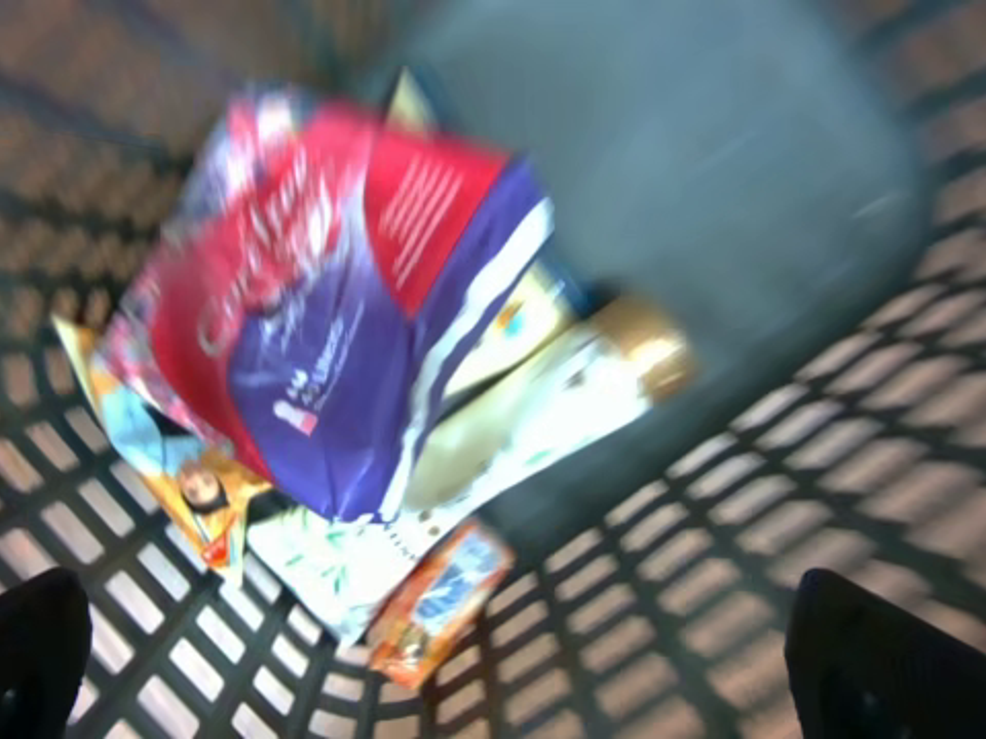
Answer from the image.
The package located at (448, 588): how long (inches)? It measures roughly 2.9 in.
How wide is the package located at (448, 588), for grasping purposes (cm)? It measures about 3.2 cm.
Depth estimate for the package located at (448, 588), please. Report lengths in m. Roughly 0.289 m.
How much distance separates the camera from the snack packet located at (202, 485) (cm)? 26.6 cm or so.
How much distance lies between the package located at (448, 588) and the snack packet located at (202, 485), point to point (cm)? That's roughly 11.2 cm.
